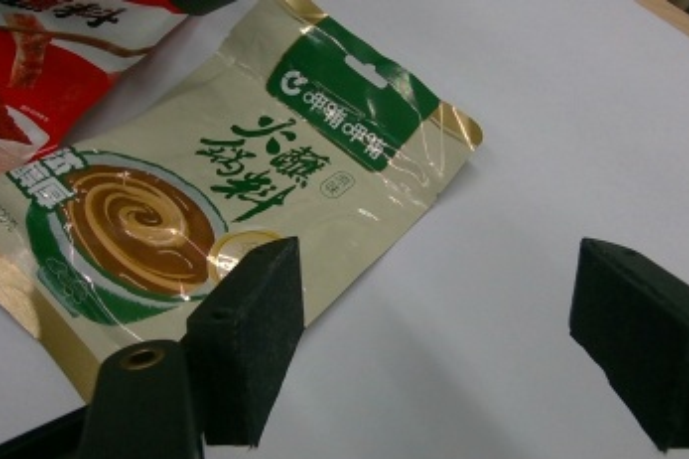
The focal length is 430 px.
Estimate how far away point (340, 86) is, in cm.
20.1
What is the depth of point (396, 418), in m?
0.14
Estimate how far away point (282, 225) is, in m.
0.16
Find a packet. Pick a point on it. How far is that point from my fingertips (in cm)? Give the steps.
Where the fingertips would meet: pixel (434, 263), depth ≈ 11.2 cm
Packet: pixel (302, 144), depth ≈ 19.0 cm
Forward = object depth - fingertip depth = 19.0 - 11.2 = 7.8 cm
Right of the fingertips ≈ -5.2 cm
Down from the fingertips ≈ -4.8 cm
Straight-line distance = √(forward² + right² + down²) = √(7.8² + (-5.2)² + (-4.8)²) = 10.5 cm
